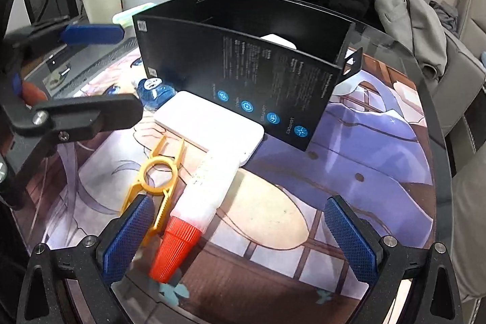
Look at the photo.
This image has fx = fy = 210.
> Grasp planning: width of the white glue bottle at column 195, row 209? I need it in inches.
0.8 in
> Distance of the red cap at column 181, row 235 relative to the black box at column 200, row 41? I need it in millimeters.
122 mm
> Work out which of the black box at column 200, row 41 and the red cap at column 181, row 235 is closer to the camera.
the red cap
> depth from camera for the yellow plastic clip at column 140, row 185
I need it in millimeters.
125 mm
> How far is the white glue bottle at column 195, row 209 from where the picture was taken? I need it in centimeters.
10.1 cm
